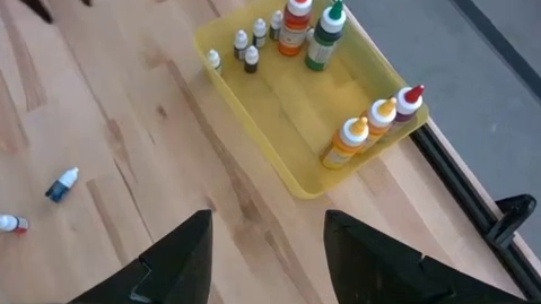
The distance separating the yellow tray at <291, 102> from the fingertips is 41 cm.
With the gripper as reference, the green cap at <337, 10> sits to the right.
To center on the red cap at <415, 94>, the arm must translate right.
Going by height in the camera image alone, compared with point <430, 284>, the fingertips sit higher.
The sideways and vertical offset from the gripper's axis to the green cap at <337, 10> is 10 cm to the right and 8 cm up.
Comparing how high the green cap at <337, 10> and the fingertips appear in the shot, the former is higher.
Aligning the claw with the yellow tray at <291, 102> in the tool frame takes 6 cm to the right and 4 cm down.
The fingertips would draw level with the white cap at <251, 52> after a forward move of 41 cm.
